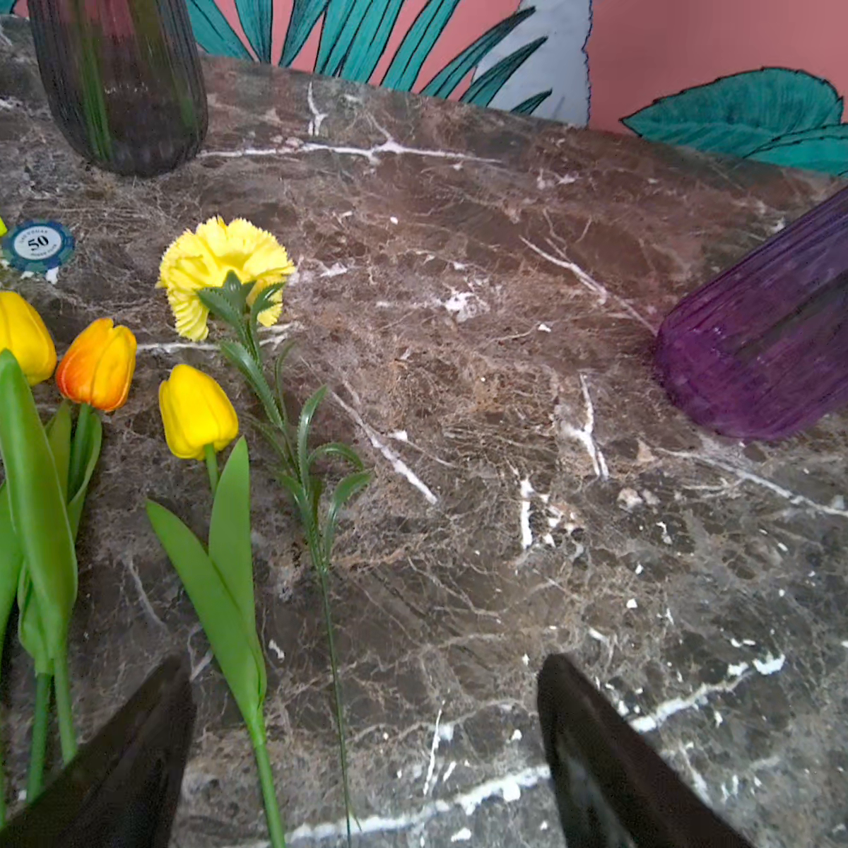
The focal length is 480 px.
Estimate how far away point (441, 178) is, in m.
0.40
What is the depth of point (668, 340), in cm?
33.1
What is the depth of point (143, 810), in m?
0.08
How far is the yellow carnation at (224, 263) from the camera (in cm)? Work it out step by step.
Physical size ~ 6.4 cm
Opposite edges: (170, 303), (268, 232)
Apparent size = sqrt((268 - 170)**2 + (303 - 232)**2) = 121 px
Distance = focal length * physical size / apparent size = 480 * 6.4 / 121 = 25.4 cm
